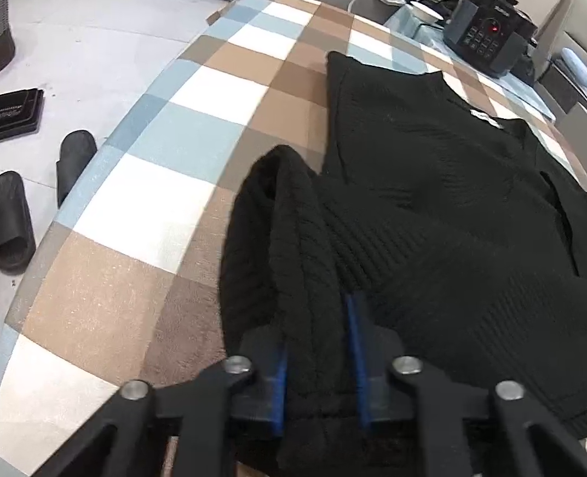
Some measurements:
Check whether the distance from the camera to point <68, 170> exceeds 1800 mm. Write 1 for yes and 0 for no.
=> 0
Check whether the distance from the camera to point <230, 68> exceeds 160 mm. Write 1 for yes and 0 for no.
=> 1
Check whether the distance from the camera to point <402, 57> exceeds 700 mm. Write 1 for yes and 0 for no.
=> 0
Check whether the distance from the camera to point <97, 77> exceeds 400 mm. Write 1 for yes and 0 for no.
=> 1
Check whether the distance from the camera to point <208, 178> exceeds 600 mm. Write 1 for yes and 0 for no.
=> 0
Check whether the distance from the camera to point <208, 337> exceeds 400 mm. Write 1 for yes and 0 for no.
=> 0
